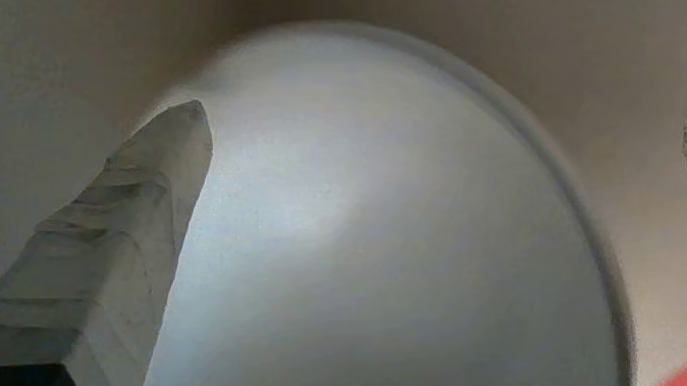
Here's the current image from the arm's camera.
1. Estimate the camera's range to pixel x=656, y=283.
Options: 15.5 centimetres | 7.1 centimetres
15.5 centimetres
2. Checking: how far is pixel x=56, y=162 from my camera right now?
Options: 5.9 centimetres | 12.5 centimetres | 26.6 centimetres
26.6 centimetres
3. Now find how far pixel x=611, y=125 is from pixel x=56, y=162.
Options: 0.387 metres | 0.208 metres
0.208 metres
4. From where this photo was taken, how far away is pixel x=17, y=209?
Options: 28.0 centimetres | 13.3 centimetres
28.0 centimetres
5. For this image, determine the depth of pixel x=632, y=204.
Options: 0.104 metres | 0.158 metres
0.158 metres
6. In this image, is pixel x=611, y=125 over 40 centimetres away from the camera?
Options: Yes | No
No
